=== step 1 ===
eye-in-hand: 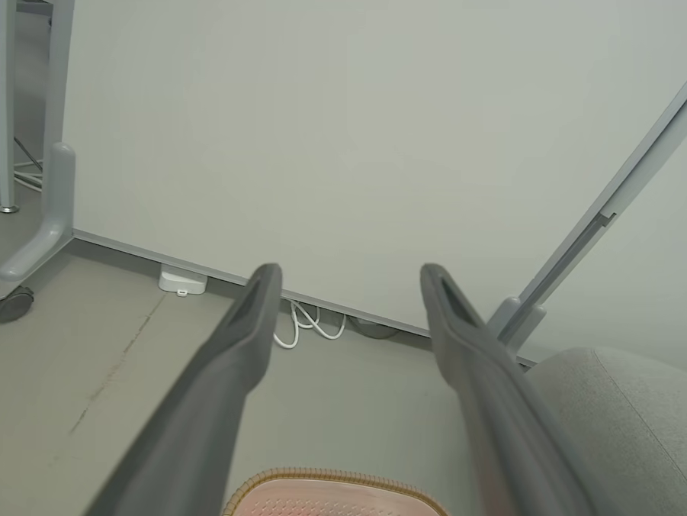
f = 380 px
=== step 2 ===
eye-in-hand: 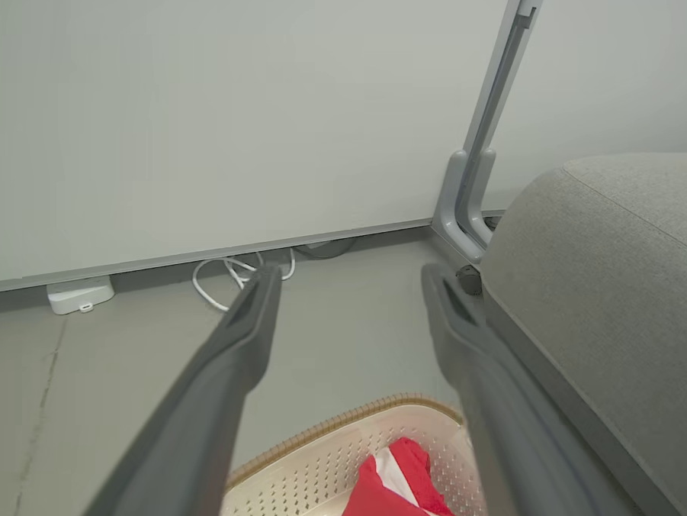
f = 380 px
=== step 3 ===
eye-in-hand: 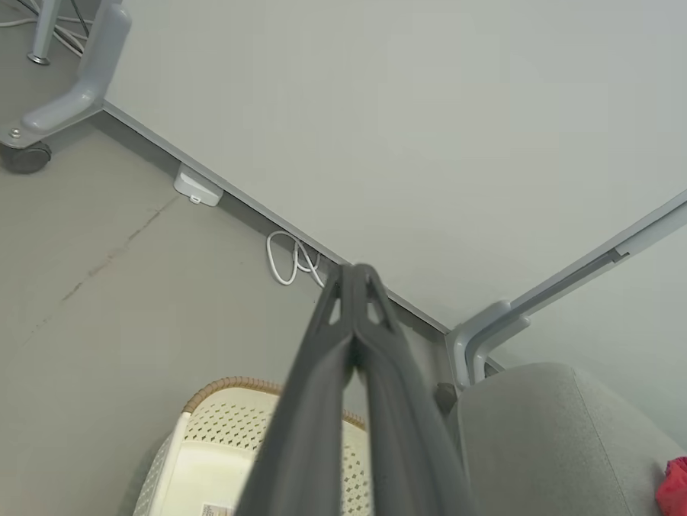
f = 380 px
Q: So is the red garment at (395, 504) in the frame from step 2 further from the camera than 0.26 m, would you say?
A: yep
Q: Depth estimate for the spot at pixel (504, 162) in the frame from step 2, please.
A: roughly 0.828 m
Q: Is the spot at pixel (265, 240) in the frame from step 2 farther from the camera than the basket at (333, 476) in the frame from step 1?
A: yep
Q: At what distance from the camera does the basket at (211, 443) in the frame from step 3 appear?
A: roughly 0.500 m
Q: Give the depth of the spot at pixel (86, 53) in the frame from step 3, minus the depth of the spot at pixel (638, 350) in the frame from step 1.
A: -0.332 m
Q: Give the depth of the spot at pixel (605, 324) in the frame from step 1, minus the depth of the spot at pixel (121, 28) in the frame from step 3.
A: 0.305 m
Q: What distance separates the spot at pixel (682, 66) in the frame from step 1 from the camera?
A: roughly 0.585 m
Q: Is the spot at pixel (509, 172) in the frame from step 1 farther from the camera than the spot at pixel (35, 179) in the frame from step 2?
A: yep
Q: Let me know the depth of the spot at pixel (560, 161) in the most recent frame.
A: roughly 0.661 m
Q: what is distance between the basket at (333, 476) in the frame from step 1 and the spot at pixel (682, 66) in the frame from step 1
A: roughly 0.861 m
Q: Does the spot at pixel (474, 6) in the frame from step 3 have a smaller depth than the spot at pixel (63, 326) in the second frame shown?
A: yep
